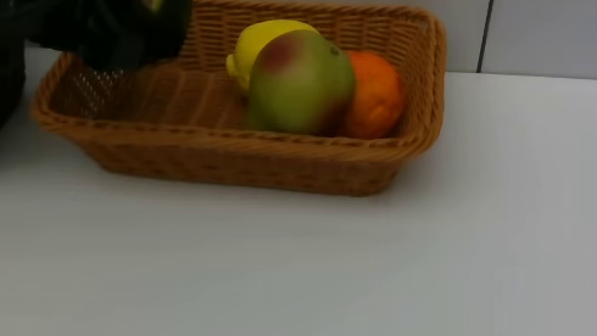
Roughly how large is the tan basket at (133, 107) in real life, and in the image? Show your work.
Actual size: about 30.1 cm
Opposite edges: (41, 84), (443, 104)
Size in the image = sqrt((443 - 41)^2 + (104 - 84)^2) = 402 px
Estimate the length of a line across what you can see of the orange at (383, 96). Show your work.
Actual size: about 4.1 cm
Opposite edges: (354, 94), (404, 99)
Size in the image = sqrt((404 - 354)^2 + (99 - 94)^2) = 50 px
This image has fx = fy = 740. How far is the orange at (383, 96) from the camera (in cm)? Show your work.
Depth = focal length * actual size / size in the image = 740 * 4.1 / 50 = 60.7 cm
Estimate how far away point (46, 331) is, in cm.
48.8
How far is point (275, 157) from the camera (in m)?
0.528
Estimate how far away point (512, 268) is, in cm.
52.1
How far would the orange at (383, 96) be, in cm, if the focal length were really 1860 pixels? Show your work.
Depth = focal length * actual size / size in the image = 1860 * 4.1 / 50 = 152.5 cm
